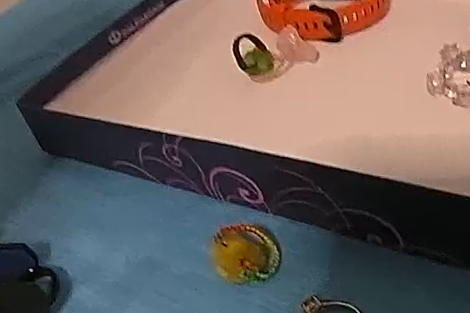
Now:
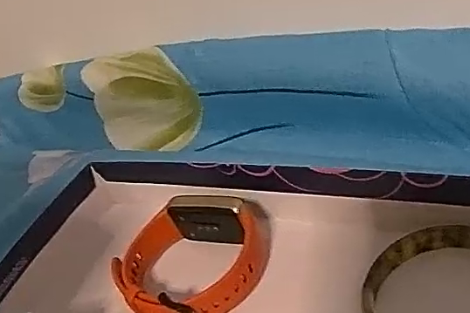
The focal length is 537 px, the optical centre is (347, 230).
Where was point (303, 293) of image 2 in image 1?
[422, 22]
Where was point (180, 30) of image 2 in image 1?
out of view
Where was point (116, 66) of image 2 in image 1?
out of view
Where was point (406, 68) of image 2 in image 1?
out of view
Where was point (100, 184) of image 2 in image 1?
out of view
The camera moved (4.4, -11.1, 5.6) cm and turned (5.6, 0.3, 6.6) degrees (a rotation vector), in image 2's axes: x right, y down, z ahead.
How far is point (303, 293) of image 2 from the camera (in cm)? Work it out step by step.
In image 1: (422, 22)
Lens distortion: too large to triangulate
Estimated depth ≈ 21.4 cm
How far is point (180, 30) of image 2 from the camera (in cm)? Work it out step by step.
In image 1: out of view, so can't triangulate
Estimated depth ≈ 33.9 cm
